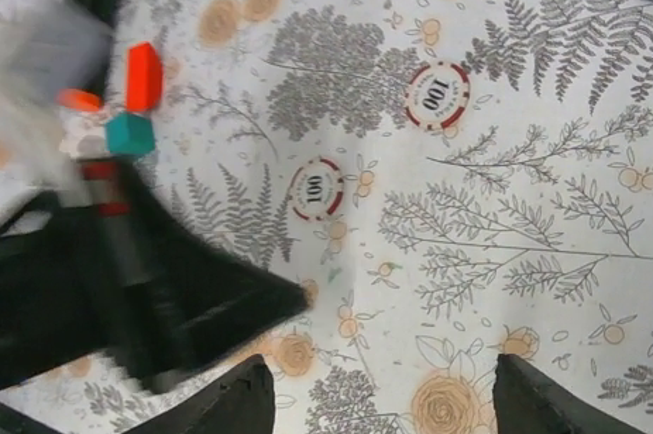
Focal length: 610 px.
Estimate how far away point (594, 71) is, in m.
0.31
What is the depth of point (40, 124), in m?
0.22
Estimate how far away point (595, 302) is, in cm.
30.0
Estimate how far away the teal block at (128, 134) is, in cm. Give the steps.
Physical size ≈ 3.3 cm
Endpoints: (106, 134), (153, 134)
Apparent size = 153 - 106 = 47 px
Depth = focal length × physical size / apparent size = 610 × 3.3 / 47 = 42.8 cm
